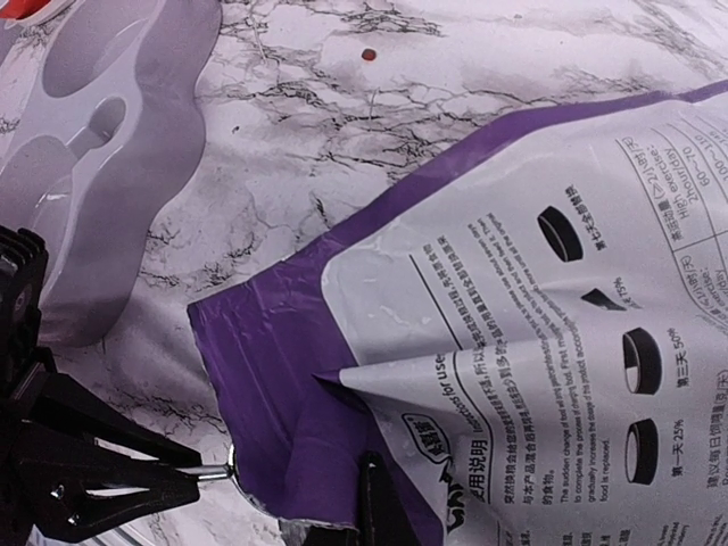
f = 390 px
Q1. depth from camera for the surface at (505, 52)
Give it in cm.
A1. Approximately 20.5 cm.

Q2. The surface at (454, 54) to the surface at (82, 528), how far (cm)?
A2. Approximately 32.2 cm.

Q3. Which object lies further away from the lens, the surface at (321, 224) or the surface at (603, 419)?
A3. The surface at (321, 224).

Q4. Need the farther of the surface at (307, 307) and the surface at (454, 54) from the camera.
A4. The surface at (454, 54).

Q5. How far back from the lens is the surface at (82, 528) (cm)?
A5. Approximately 12.0 cm.

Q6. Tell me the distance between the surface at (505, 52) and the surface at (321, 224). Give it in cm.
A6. Approximately 15.7 cm.

